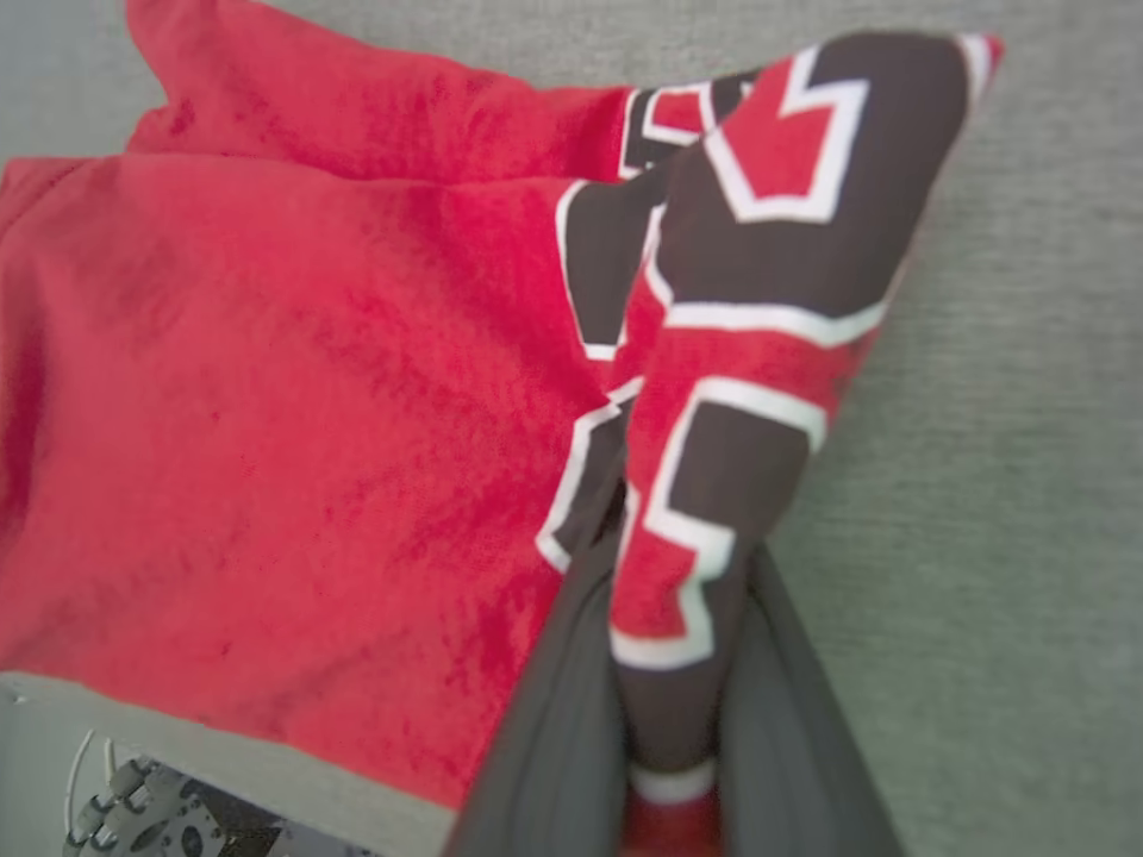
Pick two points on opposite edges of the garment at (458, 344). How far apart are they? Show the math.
Physical span ≈ 16.4 cm
Edges: (414, 792), (485, 73)
Span in pixels = √((485 − 414)² + (792 − 73)²) = 722 px
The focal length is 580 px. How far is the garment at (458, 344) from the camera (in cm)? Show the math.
Distance from the camera = focal length × physical span ÷ span in pixels = 580 × 16.4 ÷ 722 = 13.2 cm
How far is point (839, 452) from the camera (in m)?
0.11
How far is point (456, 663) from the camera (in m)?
0.13
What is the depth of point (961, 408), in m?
0.10
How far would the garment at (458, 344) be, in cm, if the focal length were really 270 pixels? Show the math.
Distance from the camera = focal length × physical span ÷ span in pixels = 270 × 16.4 ÷ 722 = 6.1 cm
